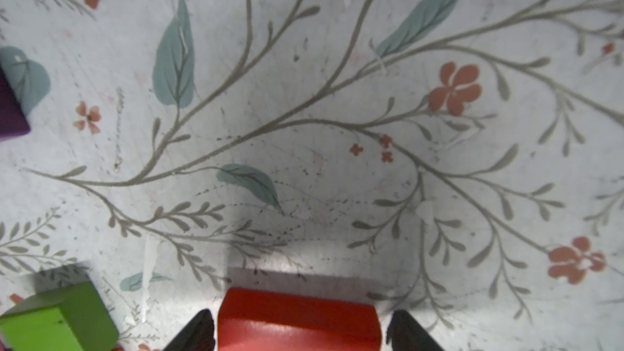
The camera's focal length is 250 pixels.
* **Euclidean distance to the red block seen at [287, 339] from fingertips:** 0.4 in
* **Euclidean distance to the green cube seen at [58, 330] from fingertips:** 3.8 in
